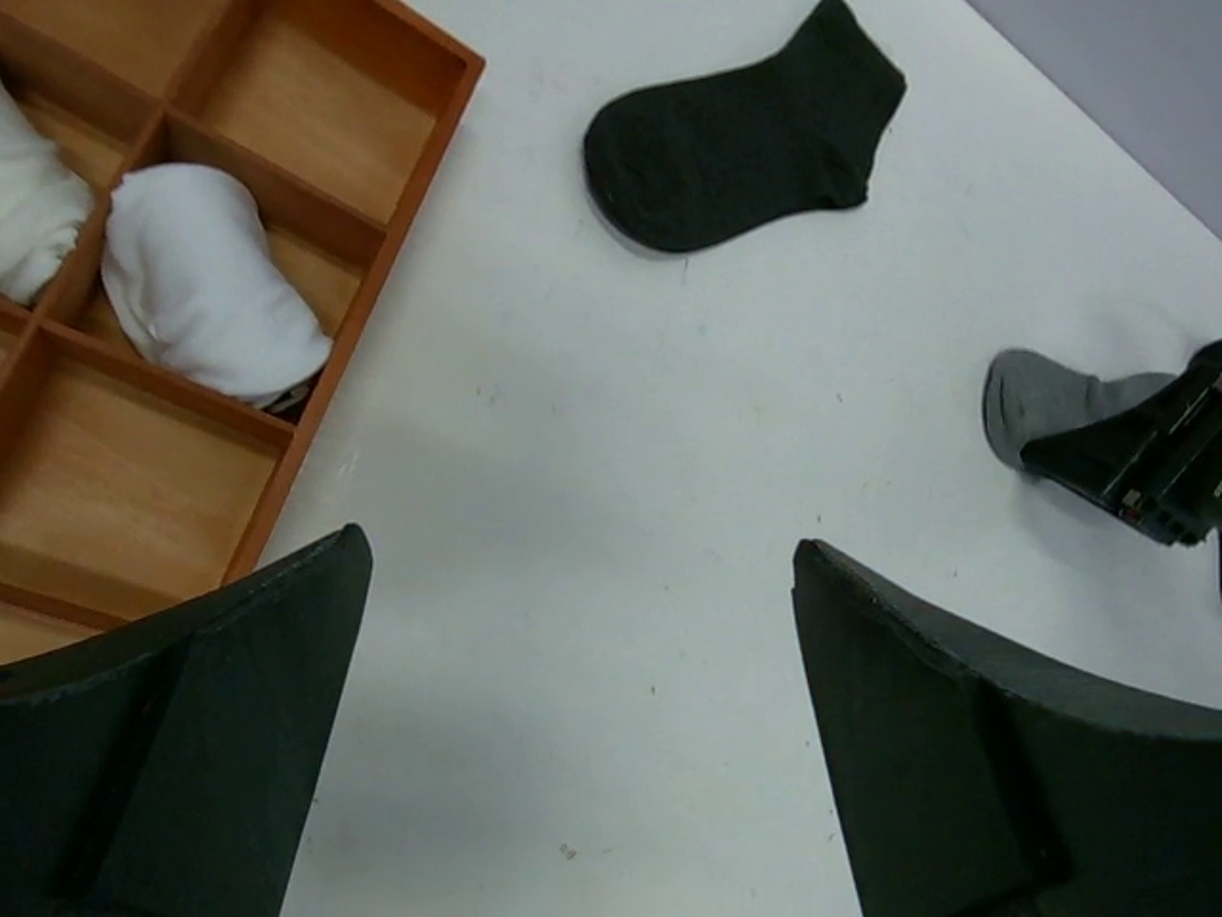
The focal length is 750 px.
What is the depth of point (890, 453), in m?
0.465
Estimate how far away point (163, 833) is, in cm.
8.0
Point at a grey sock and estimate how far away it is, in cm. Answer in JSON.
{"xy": [1037, 400], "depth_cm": 53.2}
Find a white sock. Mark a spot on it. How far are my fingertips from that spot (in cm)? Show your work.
Where the fingertips would meet: at (578, 552), depth ~ 14.9 cm
White sock: at (205, 306), depth ~ 24.6 cm
Forward = object depth - fingertip depth = 24.6 - 14.9 = 9.7 cm
Right of the fingertips ~ -12.8 cm
Down from the fingertips ~ -7.0 cm
Straight-line distance = sqrt(forward**2 + right**2 + down**2) = sqrt(9.7**2 + (-12.8)**2 + (-7.0)**2) = 17.5 cm
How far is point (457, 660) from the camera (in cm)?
32.7
